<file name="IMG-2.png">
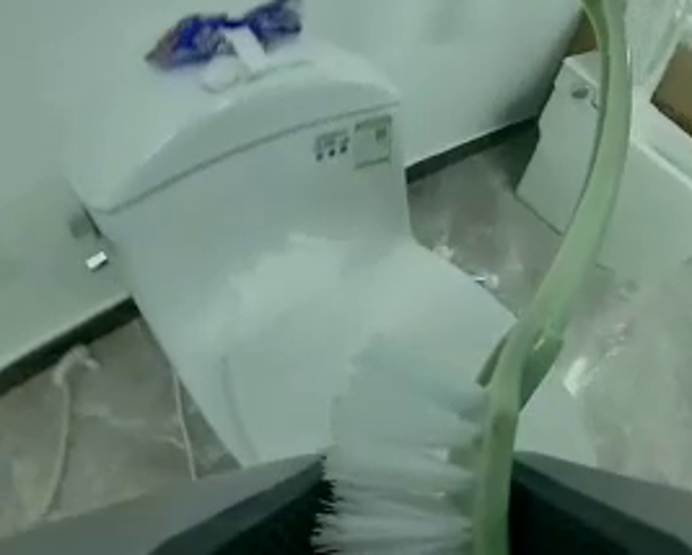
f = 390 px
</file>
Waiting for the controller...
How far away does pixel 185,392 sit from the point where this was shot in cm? roughly 82 cm
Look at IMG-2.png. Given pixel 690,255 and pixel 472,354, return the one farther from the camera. pixel 690,255
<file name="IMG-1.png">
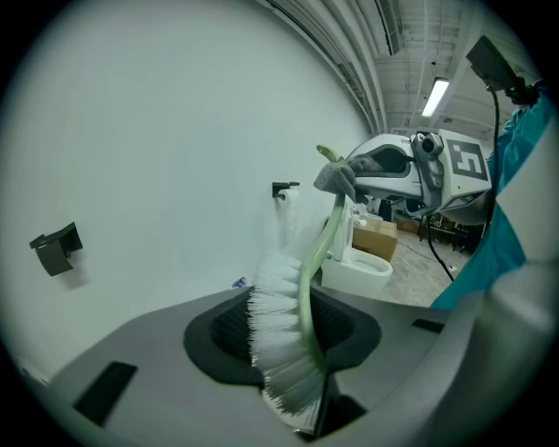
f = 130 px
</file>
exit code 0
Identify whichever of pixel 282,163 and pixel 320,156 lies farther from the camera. pixel 320,156
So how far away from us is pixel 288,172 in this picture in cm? roughly 87 cm
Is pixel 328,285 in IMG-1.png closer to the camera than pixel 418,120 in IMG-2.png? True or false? false
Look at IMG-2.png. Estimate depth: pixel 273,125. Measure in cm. roughly 38 cm
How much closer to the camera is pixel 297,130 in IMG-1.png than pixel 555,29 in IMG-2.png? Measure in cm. 17 cm
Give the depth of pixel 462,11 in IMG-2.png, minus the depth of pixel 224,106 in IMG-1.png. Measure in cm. 31 cm
